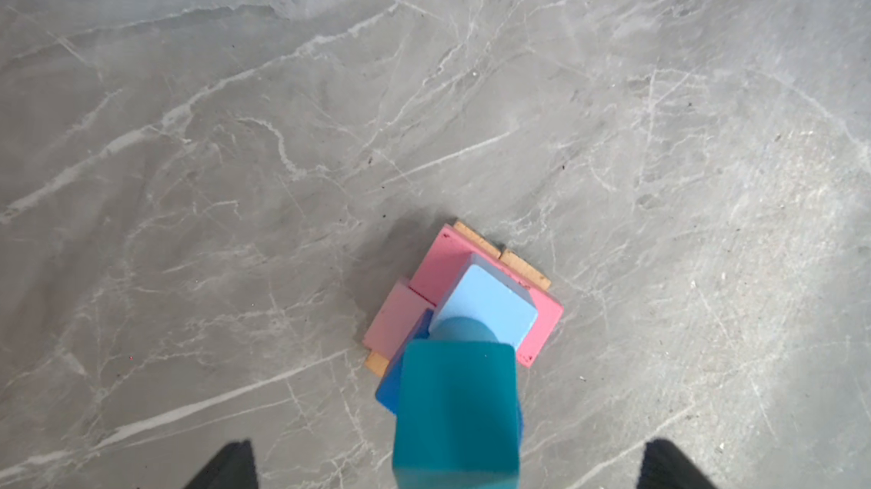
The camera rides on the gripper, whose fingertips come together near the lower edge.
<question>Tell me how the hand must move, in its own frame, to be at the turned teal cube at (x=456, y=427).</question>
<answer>Right 0.3 cm / down 2.6 cm / forward 3.1 cm.</answer>
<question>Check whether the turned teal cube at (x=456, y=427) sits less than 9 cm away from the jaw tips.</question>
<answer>Yes.</answer>
